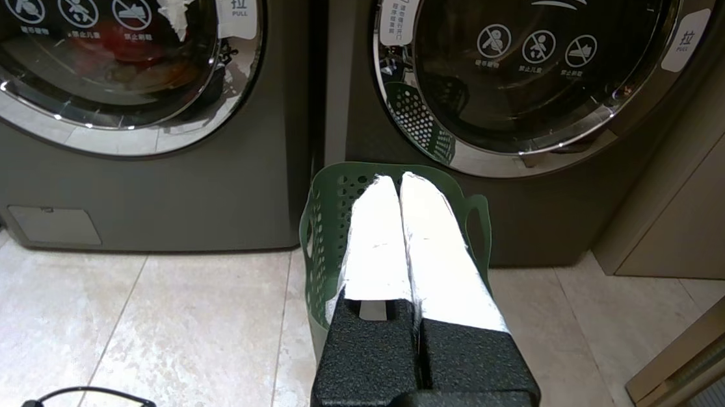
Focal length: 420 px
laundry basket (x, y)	x=329, y=230
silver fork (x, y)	Silver fork not found.
